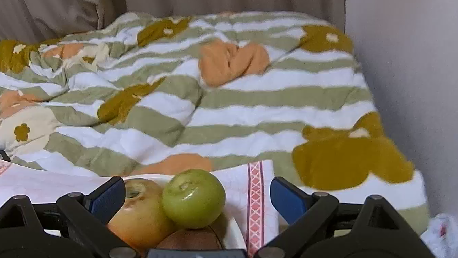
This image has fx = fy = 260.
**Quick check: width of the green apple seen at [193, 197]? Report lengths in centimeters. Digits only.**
4.9

